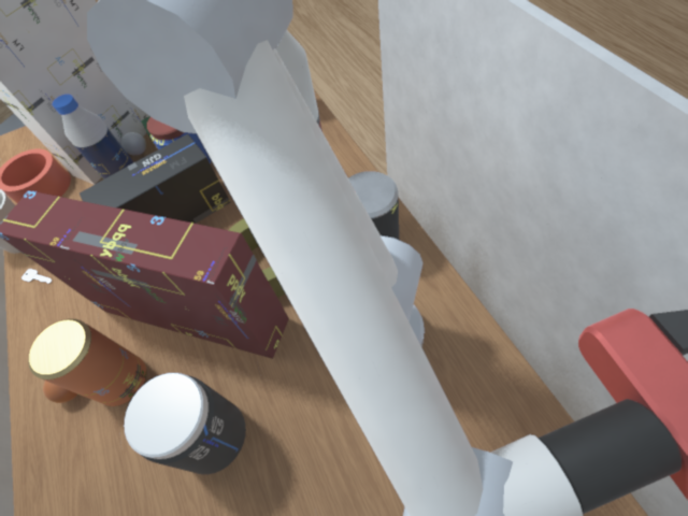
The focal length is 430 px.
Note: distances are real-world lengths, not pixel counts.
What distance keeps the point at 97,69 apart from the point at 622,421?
811 mm

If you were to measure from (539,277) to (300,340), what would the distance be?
2.012 ft

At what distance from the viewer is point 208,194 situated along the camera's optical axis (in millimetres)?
643

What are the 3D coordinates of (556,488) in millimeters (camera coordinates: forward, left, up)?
(263, -131, -142)

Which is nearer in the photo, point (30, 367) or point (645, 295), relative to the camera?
point (30, 367)

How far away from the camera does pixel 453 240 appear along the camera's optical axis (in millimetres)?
1253

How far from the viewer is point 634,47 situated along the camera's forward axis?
1.980m

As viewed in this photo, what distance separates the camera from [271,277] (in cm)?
54.1

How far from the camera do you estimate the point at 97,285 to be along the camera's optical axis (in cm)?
49.0

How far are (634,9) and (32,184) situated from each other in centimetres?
268.2

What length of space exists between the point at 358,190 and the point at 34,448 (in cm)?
49.7

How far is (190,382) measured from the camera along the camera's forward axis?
1.321ft

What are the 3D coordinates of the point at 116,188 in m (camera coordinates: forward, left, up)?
(0.586, 0.312, 0.095)

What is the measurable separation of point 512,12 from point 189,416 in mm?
710

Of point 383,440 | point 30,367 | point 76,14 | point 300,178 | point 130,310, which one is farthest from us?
point 76,14

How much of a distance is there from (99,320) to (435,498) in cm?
52.6

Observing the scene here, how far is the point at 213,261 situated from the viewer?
38.2 centimetres

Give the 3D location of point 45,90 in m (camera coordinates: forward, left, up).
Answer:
(0.624, 0.436, 0.245)

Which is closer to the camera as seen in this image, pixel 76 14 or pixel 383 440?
pixel 383 440

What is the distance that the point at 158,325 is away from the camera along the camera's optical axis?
1.863 ft

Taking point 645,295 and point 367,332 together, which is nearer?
point 367,332

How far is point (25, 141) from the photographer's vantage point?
2.741ft

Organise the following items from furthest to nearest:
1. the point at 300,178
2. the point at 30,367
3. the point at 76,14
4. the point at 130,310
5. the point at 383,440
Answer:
the point at 76,14, the point at 130,310, the point at 30,367, the point at 383,440, the point at 300,178
